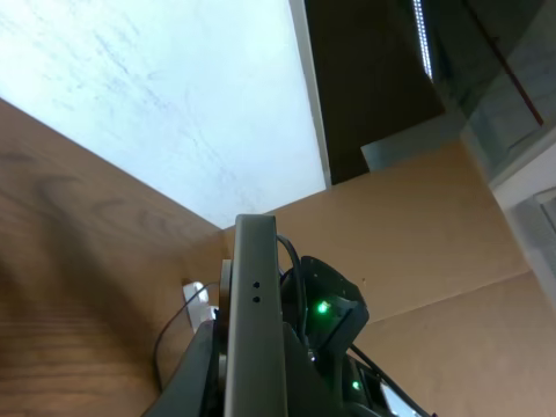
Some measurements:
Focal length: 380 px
Which one is more distant from the lens: the spot at pixel (125, 254) or the spot at pixel (127, 356)?
The spot at pixel (125, 254).

What depth does the camera see the spot at pixel (433, 388) at?
~96.0 centimeters.

How far off is the spot at pixel (553, 211) from whoever took this picture?
~299.7 centimeters.

What distance separates the spot at pixel (345, 143) from the camera?
~107.3 centimeters.

What's the camera depth reading for the spot at pixel (6, 319)?
~32.9 centimeters.

How far apart are the spot at pixel (127, 356) and the spot at pixel (433, 388) in real space, point to point?
~79.7 centimeters.

From where this photo was taken, how far away is the spot at pixel (541, 159)?
~196.6 centimeters.

